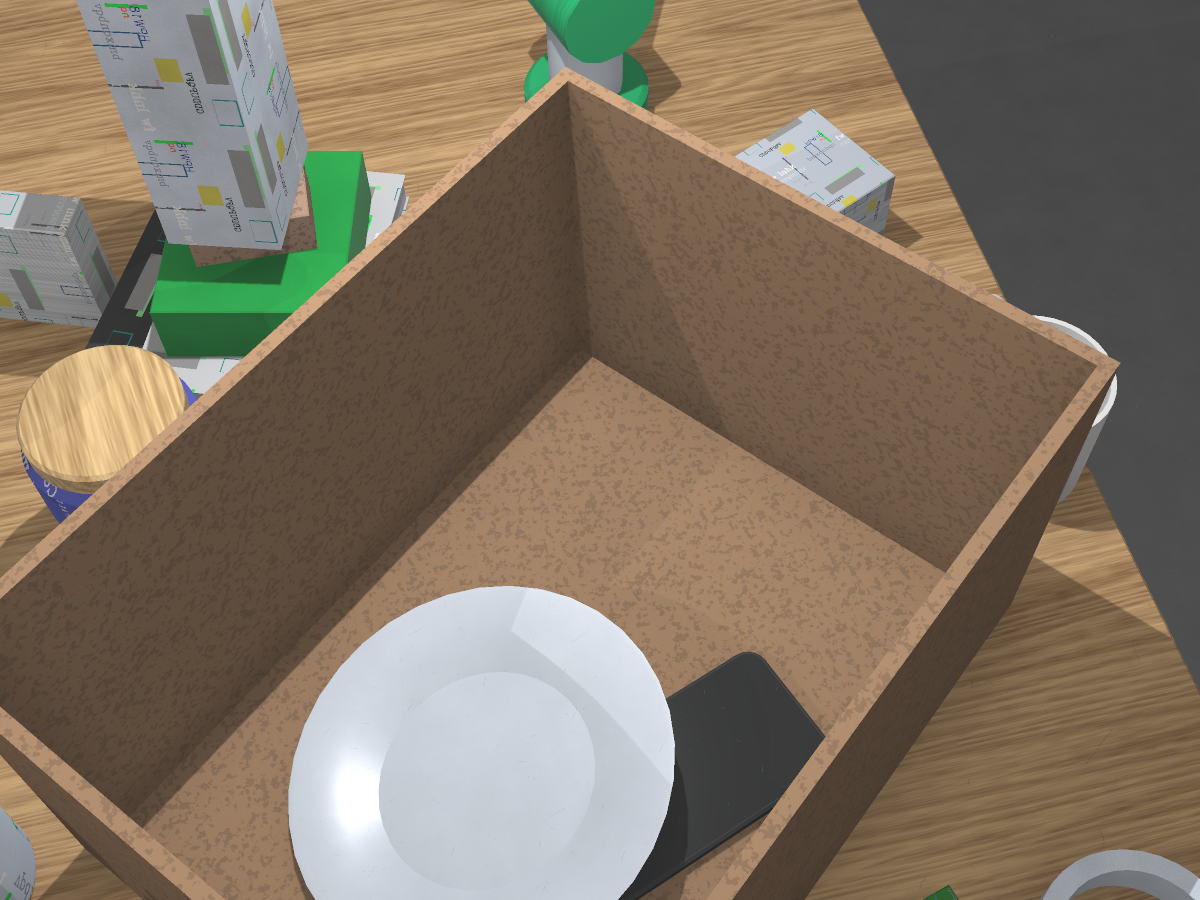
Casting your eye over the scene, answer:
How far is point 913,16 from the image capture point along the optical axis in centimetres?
239.4

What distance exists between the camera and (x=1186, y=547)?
186.8 cm

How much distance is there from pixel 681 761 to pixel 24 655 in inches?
12.68

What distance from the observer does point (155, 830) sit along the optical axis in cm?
76.6

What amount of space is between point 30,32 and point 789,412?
0.639 meters

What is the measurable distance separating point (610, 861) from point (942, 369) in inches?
10.93

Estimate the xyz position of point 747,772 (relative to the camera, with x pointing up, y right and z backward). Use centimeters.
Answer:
(-16.2, 7.4, -76.9)

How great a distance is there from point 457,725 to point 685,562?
0.517ft

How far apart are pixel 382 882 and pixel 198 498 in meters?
0.212

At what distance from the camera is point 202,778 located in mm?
781

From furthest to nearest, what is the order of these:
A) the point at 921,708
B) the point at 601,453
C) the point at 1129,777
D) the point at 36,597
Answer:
1. the point at 601,453
2. the point at 1129,777
3. the point at 921,708
4. the point at 36,597

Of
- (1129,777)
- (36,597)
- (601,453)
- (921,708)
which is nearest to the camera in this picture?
(36,597)

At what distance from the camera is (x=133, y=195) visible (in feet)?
3.298

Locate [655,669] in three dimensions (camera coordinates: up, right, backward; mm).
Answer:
(-116, 29, -810)

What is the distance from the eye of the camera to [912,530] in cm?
83.0

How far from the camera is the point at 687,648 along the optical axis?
32.14 inches

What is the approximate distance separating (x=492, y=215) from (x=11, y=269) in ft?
1.090

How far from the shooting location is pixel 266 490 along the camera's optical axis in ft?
2.343

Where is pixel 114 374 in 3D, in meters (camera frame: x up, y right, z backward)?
(0.038, -0.243, -0.766)

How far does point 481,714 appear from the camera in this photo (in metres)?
0.779

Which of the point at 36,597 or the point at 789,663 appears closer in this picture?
the point at 36,597

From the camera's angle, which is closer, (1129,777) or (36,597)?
(36,597)

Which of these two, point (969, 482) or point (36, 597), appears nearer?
point (36, 597)
